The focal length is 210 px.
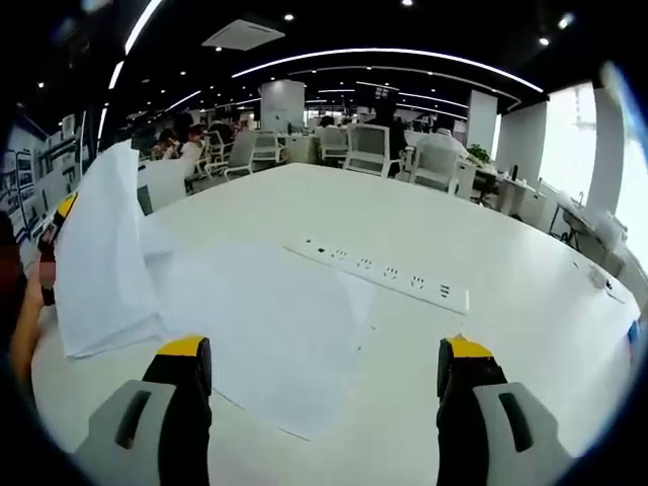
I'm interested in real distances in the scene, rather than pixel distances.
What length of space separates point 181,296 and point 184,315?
3.9cm

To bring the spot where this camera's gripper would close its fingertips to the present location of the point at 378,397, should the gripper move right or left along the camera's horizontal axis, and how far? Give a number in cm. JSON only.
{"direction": "right", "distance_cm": 3.6}

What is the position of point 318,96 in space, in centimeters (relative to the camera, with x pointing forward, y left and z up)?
(506.4, 17.5, 431.1)

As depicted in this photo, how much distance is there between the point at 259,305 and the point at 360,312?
0.394 ft

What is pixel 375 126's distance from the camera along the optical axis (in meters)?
1.72

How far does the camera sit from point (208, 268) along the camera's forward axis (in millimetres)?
291

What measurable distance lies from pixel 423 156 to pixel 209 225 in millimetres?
2140

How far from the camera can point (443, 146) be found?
175.8 cm

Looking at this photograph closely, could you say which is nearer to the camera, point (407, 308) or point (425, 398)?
point (425, 398)

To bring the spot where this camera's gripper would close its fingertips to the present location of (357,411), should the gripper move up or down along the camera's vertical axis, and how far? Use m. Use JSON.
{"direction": "down", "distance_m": 0.084}

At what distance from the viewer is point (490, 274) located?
294mm

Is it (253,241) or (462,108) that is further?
(462,108)

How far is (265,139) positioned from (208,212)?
3.13m

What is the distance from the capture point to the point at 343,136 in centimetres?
309.1

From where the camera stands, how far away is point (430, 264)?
0.32 meters

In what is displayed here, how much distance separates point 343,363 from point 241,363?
0.10 meters

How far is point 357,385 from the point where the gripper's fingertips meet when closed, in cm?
7.9

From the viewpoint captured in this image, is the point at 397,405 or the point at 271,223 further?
the point at 271,223

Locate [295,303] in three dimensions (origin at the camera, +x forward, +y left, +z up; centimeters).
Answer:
(24.7, 3.5, -6.8)

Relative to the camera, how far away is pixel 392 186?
2.289 ft

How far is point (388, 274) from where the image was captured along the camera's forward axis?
0.973 ft

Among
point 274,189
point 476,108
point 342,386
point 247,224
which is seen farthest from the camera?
point 476,108

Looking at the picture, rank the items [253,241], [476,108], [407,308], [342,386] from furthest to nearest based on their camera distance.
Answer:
[476,108]
[253,241]
[407,308]
[342,386]

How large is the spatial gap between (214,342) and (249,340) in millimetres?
40

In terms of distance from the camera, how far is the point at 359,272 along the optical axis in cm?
29.9

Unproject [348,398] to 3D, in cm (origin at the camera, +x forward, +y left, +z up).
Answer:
(14.9, -2.1, -13.2)

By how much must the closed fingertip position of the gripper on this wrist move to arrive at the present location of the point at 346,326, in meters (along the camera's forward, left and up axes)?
(0.093, -0.013, -0.033)
